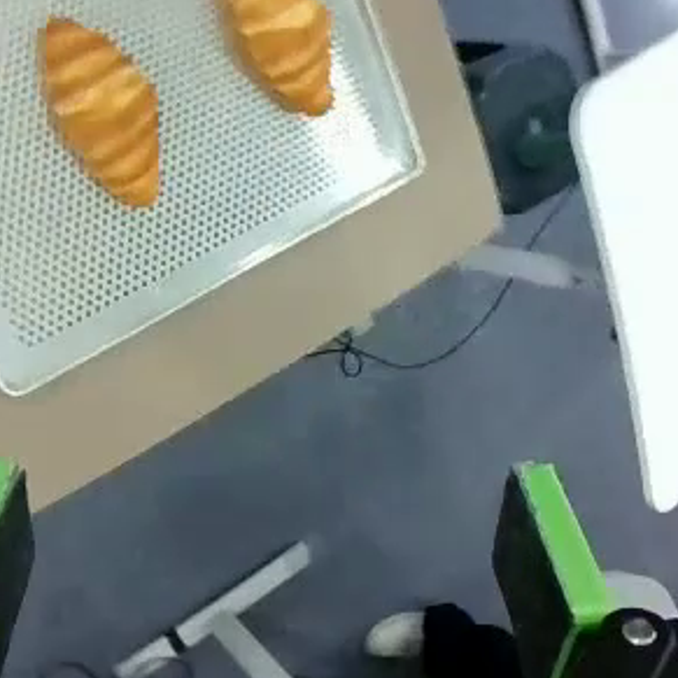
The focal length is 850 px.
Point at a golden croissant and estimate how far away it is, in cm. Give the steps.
Location: (101, 99)
Edges: (40, 33), (160, 176)
Apparent size = √((160 - 40)² + (176 - 33)²) = 187 px
True size ≈ 13.3 cm
Depth = focal length · true size / apparent size = 850 · 13.3 / 187 = 60.5 cm
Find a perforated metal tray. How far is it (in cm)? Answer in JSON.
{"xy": [54, 271], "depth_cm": 59.8}
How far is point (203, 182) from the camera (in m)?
0.649
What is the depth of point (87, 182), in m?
0.604
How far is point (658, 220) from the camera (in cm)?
94.4
